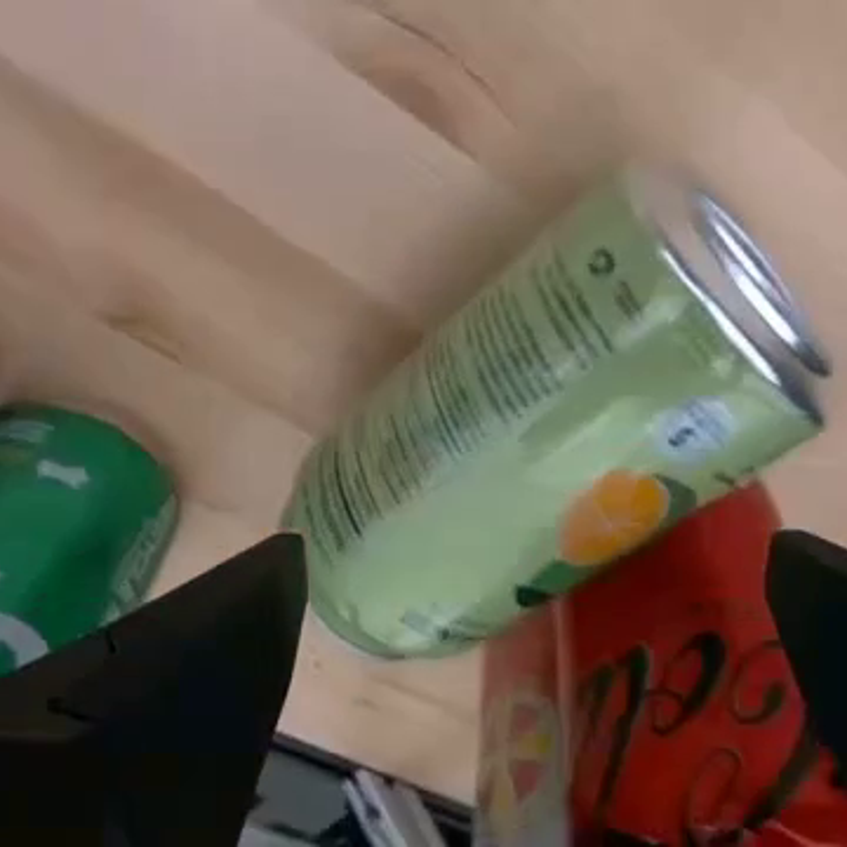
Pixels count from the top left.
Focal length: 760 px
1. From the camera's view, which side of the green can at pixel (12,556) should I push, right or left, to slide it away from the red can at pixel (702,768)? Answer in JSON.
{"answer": "right"}
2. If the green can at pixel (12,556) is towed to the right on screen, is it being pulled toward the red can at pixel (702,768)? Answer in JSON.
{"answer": "yes"}
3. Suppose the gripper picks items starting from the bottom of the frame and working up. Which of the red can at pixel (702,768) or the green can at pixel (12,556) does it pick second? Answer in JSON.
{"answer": "the green can"}
